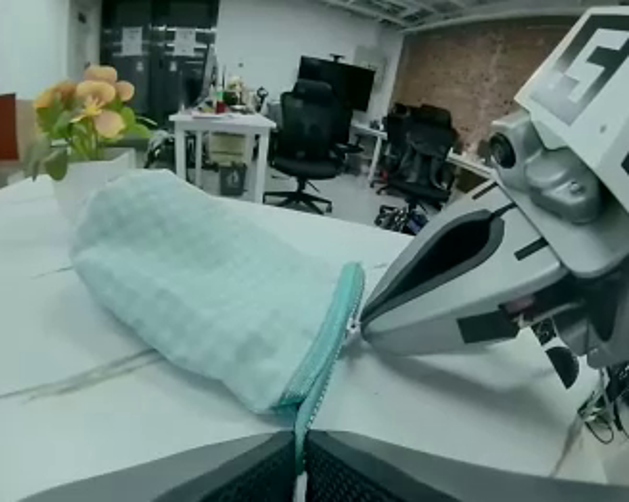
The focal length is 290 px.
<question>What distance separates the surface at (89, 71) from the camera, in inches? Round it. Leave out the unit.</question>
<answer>8</answer>
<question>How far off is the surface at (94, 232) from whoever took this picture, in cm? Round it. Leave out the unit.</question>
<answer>14</answer>
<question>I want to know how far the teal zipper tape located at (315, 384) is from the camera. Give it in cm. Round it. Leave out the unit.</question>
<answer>13</answer>
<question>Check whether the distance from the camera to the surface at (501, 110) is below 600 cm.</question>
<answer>Yep.</answer>
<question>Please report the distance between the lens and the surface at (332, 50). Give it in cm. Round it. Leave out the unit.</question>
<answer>395</answer>
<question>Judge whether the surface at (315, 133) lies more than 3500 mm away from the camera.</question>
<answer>Nope.</answer>
